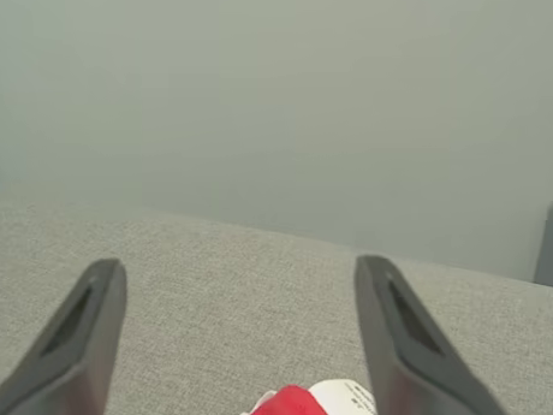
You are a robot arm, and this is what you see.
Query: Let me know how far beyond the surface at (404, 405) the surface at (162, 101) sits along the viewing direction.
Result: 28.5in
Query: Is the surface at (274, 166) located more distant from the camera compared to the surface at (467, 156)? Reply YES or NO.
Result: YES
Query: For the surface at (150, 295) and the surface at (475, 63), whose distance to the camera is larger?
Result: the surface at (475, 63)
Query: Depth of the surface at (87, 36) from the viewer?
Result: 31.5in
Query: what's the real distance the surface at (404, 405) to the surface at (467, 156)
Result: 25.0in
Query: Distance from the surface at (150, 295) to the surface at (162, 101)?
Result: 19.2in
